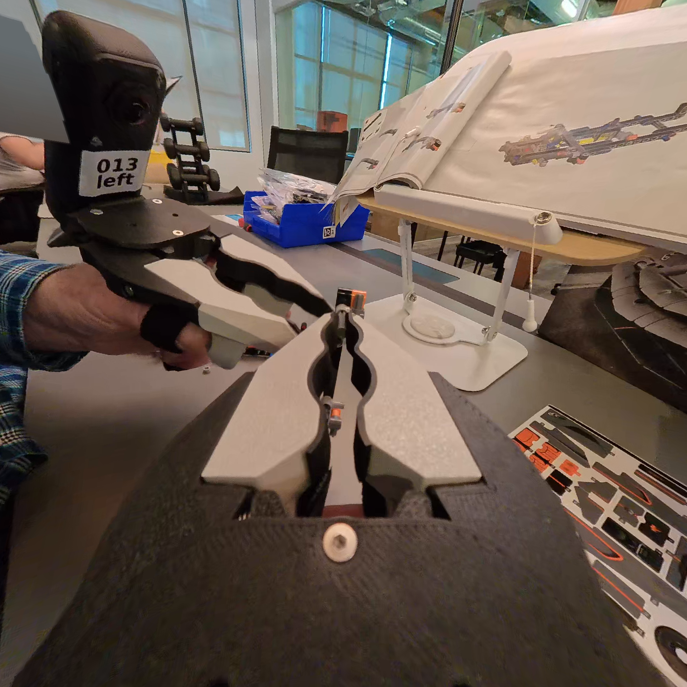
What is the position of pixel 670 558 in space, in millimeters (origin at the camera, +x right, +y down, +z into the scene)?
(219, 144, 193)

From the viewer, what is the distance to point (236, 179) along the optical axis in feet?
15.367

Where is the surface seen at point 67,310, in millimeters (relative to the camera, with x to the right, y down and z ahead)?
(-178, -21, 185)

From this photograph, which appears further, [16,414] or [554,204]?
[554,204]

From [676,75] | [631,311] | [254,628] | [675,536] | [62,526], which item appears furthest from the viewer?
[631,311]

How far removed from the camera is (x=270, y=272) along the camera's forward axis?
0.190m

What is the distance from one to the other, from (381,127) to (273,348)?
0.482 metres

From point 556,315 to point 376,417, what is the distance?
45.6cm

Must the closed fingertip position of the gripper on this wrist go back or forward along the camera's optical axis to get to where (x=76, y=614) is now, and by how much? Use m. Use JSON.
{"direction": "back", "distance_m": 0.108}

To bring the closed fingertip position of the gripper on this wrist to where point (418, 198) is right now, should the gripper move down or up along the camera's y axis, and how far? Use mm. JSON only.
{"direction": "up", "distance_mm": 143}

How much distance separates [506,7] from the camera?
140.87 inches

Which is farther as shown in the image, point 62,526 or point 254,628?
point 62,526

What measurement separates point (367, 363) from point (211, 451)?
5.3 centimetres

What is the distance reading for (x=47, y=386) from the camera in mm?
274

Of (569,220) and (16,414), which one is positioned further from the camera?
(569,220)

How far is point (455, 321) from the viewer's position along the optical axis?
0.449 meters

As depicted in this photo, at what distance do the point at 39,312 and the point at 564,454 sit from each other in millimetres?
420

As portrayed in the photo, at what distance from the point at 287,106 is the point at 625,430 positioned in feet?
19.546

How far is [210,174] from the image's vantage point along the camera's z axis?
1.164 m

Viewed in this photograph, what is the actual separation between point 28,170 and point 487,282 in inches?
89.10

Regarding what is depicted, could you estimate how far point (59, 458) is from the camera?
216 millimetres

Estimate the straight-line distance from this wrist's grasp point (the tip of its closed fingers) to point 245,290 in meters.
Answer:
0.093

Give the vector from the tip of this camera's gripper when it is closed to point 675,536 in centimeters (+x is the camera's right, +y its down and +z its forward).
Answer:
(23.6, 15.2, 5.3)

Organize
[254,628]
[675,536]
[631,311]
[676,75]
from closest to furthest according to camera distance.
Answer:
[254,628]
[675,536]
[676,75]
[631,311]

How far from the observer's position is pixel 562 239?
0.806 ft

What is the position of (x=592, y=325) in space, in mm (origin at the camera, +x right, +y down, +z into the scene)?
(328, -24, 380)

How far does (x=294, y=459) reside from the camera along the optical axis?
6.7cm
